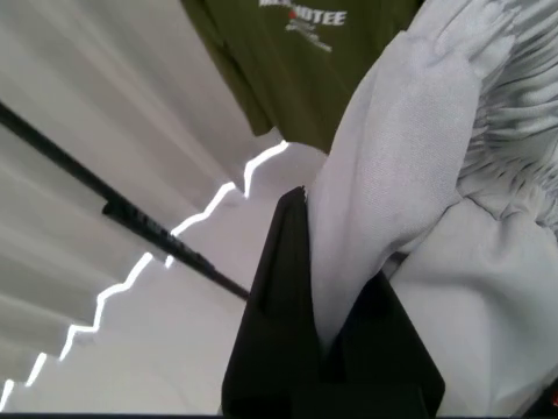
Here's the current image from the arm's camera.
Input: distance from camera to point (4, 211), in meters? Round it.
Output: 1.11 m
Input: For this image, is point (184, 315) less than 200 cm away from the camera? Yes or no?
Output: Yes
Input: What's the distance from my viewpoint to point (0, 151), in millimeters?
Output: 1020 mm
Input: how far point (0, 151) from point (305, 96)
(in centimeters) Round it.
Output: 87 cm
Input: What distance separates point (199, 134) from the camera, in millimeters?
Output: 1328 mm
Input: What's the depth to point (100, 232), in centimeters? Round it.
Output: 133 cm
